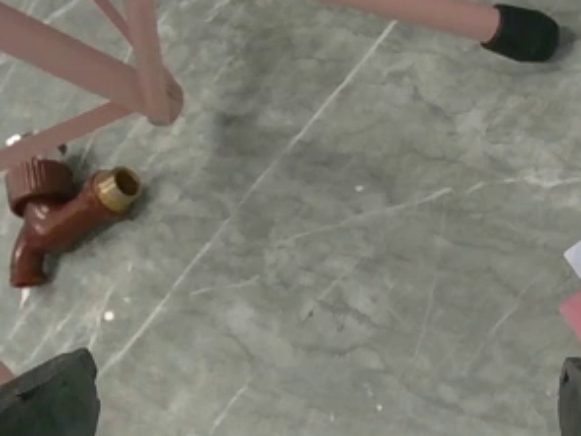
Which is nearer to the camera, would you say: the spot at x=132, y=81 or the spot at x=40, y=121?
The spot at x=132, y=81
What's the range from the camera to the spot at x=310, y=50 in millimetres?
Approximately 420 mm
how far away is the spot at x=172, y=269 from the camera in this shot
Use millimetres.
Approximately 446 mm
